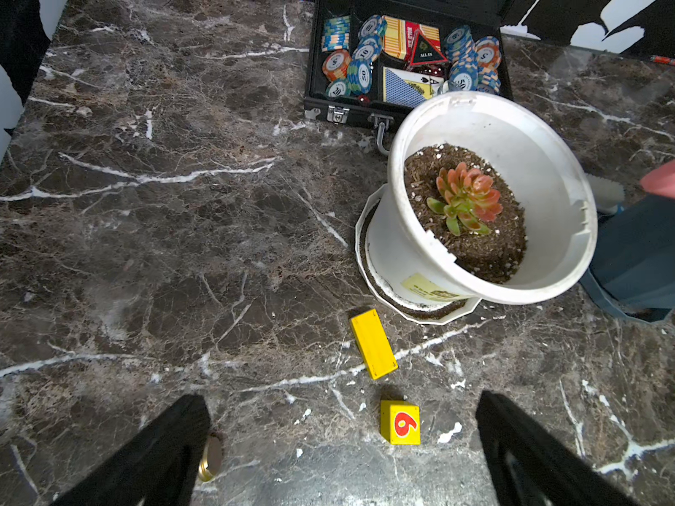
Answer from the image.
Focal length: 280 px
<question>Relative to the camera, is the desk seen at (162, 219) nearer than the spiky orange-green succulent seen at (467, 199)? (yes/no)</question>
<answer>no</answer>
<question>If I'm looking through this camera, how far away is the surface at (630, 145)?</question>
<answer>45.3 centimeters</answer>
<question>Depth order question: does the surface at (635, 200) come after the surface at (397, 381) going away from the camera? (yes/no)</question>
<answer>yes</answer>
<question>which is nearer, the surface at (513, 350) or the surface at (603, 101)</question>
<answer>the surface at (513, 350)</answer>
<question>What distance is the surface at (83, 336) from the camera at?</question>
<answer>26.6 centimeters</answer>
<question>Does the gap between the lens and the surface at (284, 92) exceed 75 centimeters? (yes/no)</question>
<answer>no</answer>
